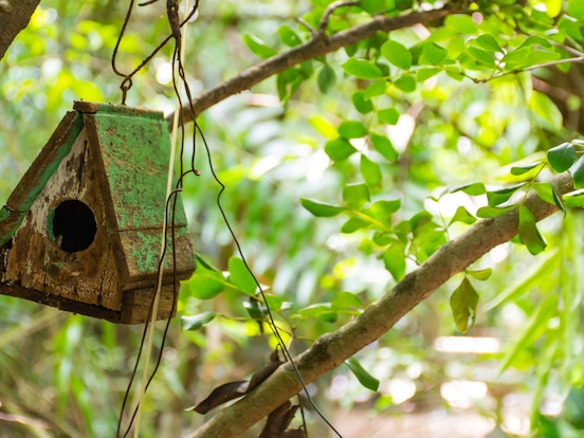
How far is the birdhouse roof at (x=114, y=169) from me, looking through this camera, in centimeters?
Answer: 95.3
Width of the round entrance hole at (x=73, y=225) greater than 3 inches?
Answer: No.
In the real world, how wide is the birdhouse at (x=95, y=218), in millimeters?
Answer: 169
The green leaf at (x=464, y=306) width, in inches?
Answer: 1.0
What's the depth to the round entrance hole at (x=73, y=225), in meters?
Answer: 1.078
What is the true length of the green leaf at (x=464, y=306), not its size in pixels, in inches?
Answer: 2.1
